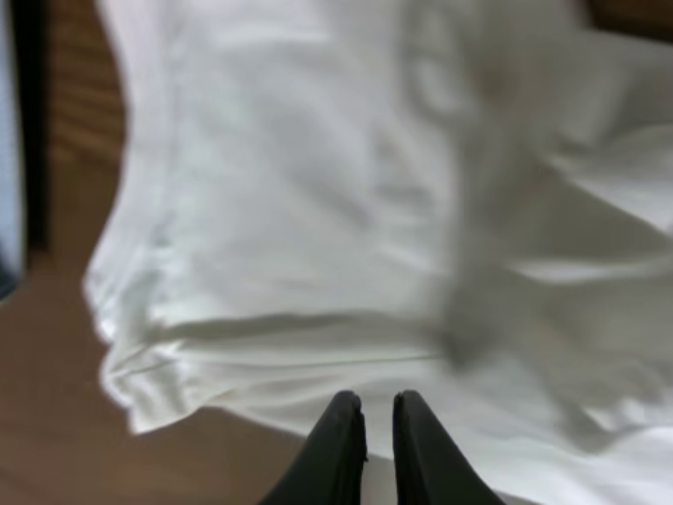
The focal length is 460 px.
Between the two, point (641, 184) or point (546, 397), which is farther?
point (546, 397)

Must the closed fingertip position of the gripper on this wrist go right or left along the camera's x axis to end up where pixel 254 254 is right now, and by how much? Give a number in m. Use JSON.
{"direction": "left", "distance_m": 0.044}

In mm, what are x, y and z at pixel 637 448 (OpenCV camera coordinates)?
(121, 79, 171)

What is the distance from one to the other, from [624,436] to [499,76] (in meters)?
0.147

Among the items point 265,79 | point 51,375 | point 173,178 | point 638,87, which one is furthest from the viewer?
point 51,375

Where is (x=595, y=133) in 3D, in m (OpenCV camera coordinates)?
(0.088, -0.040, 0.147)

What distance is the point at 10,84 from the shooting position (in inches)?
7.66

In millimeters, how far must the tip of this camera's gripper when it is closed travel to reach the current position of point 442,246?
92

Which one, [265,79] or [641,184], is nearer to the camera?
[641,184]

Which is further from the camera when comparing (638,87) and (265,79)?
(265,79)

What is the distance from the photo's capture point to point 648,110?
5.51 inches

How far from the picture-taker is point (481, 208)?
6.53 inches

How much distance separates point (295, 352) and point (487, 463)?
0.100m

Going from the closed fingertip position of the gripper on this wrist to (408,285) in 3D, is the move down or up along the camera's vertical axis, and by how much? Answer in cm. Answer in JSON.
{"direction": "up", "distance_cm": 2.0}

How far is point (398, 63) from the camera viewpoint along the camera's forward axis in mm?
158

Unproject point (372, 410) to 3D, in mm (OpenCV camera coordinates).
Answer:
(17, 74, 212)

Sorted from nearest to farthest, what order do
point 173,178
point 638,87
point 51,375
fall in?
point 638,87, point 173,178, point 51,375

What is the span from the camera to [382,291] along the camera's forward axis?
19.0 centimetres

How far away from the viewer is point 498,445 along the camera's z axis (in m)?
0.192

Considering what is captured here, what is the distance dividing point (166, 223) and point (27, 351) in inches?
5.60

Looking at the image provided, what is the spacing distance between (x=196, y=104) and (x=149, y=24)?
0.110 ft

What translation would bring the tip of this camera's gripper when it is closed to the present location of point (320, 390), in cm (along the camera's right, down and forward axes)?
(-1.5, 3.2, 12.2)

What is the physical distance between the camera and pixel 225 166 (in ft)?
0.642

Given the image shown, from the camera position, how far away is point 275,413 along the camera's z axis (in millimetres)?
234

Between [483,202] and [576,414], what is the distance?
0.094m

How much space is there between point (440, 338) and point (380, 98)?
98mm

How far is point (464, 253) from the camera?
17.2 centimetres
